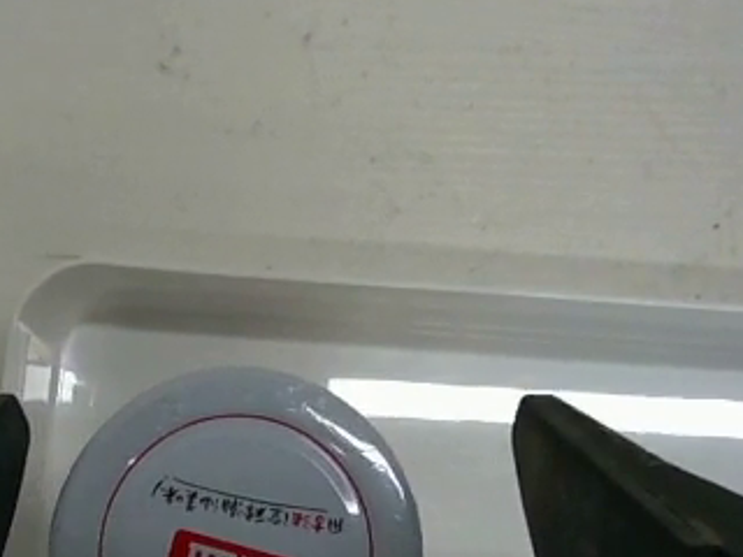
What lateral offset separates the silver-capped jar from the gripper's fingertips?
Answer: Left: 0.2 inches
